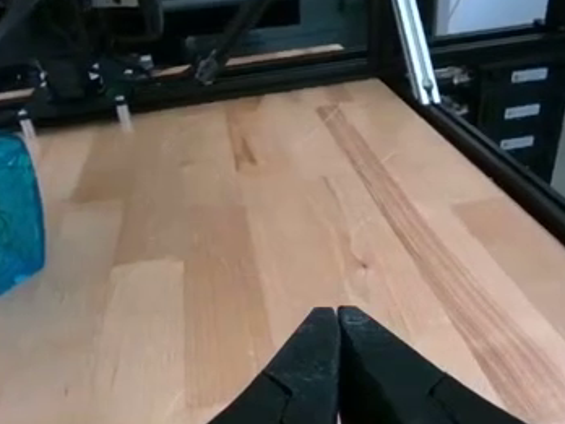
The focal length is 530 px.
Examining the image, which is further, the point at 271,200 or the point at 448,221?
the point at 271,200

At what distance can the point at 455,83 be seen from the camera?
0.67 meters

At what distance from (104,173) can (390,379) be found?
0.45 metres

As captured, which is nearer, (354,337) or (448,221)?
(354,337)

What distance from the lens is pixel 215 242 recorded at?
0.37 metres

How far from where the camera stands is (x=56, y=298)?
328 mm

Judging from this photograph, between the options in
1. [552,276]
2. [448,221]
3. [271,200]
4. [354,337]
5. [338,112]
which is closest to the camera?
[354,337]

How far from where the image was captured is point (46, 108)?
23.68 inches

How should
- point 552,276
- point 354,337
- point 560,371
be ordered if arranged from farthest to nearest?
1. point 552,276
2. point 560,371
3. point 354,337

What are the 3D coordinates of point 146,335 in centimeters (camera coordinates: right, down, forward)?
(-7.6, 6.9, 29.0)

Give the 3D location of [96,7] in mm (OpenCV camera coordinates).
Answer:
(-129, -141, 367)

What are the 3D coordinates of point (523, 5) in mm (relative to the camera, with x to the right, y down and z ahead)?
(1369, -1168, 3067)

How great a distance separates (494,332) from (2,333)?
0.28 m

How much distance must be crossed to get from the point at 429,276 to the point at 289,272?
0.278 feet

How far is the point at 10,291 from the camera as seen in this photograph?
33.7 cm

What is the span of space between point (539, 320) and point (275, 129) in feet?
1.08

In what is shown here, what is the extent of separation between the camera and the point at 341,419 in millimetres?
90

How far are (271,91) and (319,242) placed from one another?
327 mm

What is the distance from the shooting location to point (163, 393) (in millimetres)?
253

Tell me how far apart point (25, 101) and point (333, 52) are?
1.252 ft

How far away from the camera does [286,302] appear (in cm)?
30.4

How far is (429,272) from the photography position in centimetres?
32.0

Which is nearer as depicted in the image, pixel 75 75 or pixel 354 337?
pixel 354 337
